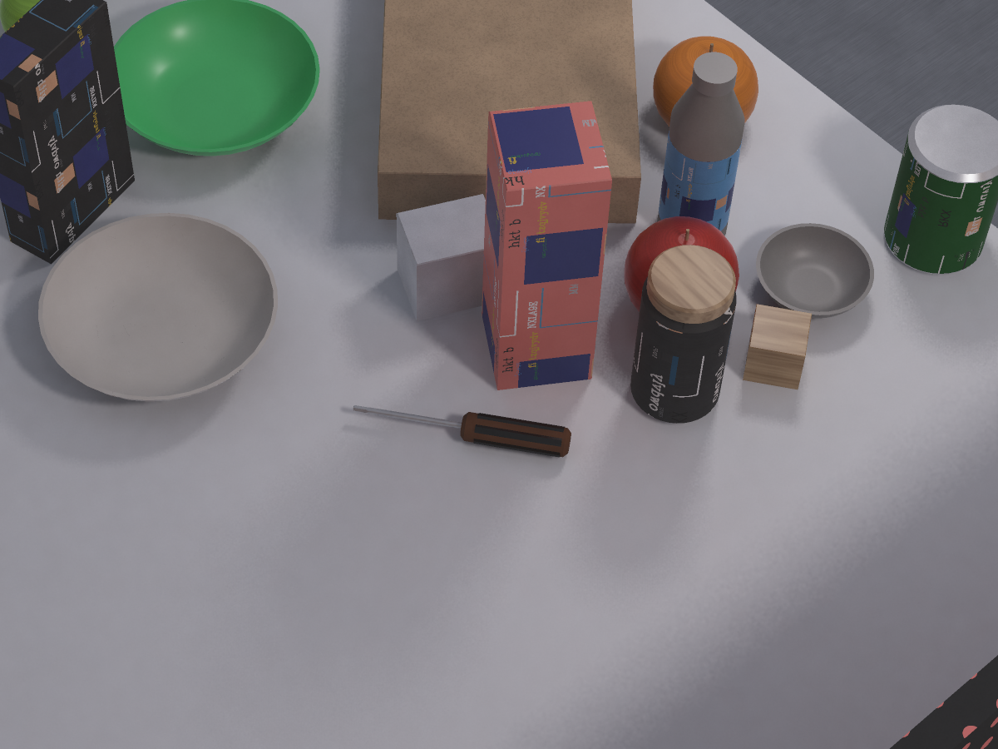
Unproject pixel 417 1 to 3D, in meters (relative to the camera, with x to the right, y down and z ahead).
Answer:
(-0.063, -0.288, 1.715)

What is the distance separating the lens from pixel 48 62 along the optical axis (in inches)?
58.72

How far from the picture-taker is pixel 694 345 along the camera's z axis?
1.47m

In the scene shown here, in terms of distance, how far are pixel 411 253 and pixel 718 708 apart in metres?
0.38

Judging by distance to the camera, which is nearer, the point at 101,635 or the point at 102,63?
the point at 101,635

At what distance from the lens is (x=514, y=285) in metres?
1.47

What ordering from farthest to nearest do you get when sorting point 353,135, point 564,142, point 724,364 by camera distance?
point 353,135
point 724,364
point 564,142

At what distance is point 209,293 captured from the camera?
5.252 ft

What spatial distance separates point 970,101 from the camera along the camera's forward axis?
105.88 inches

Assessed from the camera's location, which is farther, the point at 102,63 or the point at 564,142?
the point at 102,63

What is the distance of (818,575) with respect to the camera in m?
1.48

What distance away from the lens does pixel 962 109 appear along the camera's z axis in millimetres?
1584

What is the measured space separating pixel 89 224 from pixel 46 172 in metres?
0.09

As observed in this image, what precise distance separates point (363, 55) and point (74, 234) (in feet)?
0.93

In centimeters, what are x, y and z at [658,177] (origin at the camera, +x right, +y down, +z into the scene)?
(12.1, -14.9, 168.4)

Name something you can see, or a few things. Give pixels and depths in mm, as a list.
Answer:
- box [442,256]: 1549 mm
- block [777,346]: 1542 mm

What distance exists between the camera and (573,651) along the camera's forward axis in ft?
4.72

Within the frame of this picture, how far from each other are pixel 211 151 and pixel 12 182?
0.501 feet
